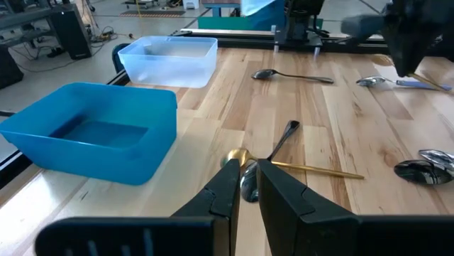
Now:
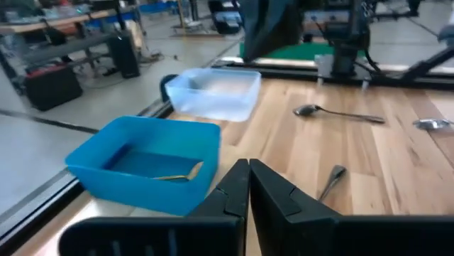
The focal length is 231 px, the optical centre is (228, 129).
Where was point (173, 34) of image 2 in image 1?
[126, 11]
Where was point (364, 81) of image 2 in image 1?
[316, 47]
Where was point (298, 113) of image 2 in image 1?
[255, 77]
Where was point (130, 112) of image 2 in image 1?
hidden
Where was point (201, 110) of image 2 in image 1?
[159, 78]
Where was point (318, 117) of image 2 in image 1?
[274, 80]
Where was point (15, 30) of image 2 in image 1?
out of view
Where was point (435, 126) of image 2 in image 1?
[374, 83]
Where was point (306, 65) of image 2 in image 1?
[262, 34]
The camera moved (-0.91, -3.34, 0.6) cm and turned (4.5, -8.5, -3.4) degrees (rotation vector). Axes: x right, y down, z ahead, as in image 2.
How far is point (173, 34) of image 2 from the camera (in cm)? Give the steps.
Same point in image 1: (126, 11)
Lens distortion: small
With the camera's turn undone = (126, 11) rotated by (-4.5, 8.5, 3.4) degrees = (173, 34)
Disparity in x = 173 - 173 = 0 px, too small to triangulate
Depth by eye ≈ 522.2 cm
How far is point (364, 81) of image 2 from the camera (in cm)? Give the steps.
Same point in image 1: (316, 47)
Lens distortion: small
With the camera's turn undone = (316, 47) rotated by (-4.5, 8.5, 3.4) degrees = (360, 68)
Disparity in y = 68 - 81 = -13 px
Pixels from centre = 68 - 129 = -61 px
Depth = (focal length · move down - pixels from centre · move ahead) / disparity = (231 · (-3.34) - (-61) · 0.6) / (-13) = (-771.54 - (-36.6)) / (-13) = -734.94 / (-13) = 56.5 cm
